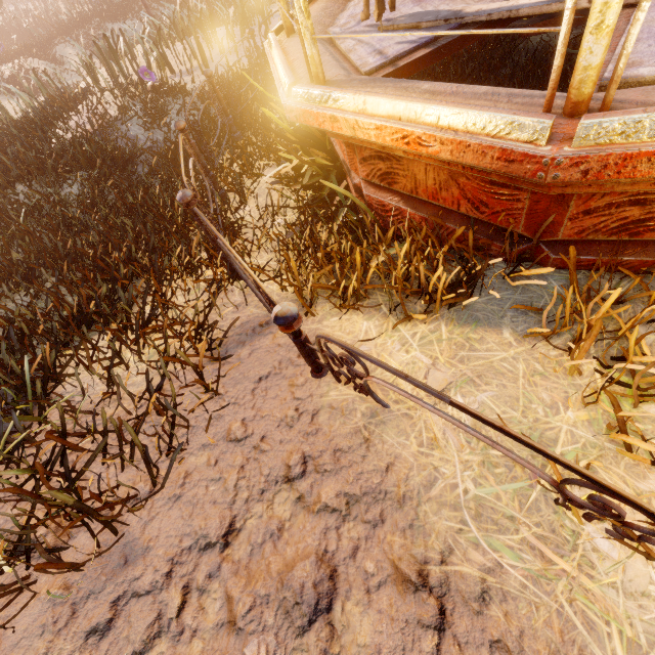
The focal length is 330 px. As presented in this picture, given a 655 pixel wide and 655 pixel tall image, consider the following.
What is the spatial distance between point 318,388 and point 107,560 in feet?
4.74

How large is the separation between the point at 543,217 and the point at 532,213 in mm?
82

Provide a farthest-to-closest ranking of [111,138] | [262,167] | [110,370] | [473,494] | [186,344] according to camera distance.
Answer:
[111,138]
[262,167]
[186,344]
[110,370]
[473,494]

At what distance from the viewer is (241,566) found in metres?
1.54

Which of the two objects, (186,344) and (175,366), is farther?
(186,344)

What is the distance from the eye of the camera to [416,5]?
3.45 metres

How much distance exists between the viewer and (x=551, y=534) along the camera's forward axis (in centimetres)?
134

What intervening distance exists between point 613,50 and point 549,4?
2.98 ft

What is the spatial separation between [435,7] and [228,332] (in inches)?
152

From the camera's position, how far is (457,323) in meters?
2.31

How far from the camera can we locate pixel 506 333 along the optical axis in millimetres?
2152

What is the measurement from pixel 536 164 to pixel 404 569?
186 cm

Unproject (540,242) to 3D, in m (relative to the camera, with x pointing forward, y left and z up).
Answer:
(2.34, -1.53, 0.61)

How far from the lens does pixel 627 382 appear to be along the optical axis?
1.82m

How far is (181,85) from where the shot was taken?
25.6ft

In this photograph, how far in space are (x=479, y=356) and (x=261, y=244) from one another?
2946mm

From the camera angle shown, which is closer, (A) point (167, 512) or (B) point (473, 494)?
(B) point (473, 494)

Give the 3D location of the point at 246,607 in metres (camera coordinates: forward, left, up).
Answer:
(1.41, 0.35, -1.21)

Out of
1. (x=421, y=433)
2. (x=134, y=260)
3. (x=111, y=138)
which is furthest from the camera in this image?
(x=111, y=138)

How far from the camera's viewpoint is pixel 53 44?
15.5m

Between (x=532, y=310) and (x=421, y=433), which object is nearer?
(x=421, y=433)

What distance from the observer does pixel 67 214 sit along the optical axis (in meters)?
5.03

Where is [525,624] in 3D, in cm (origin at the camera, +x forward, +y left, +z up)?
(116, -70, -105)
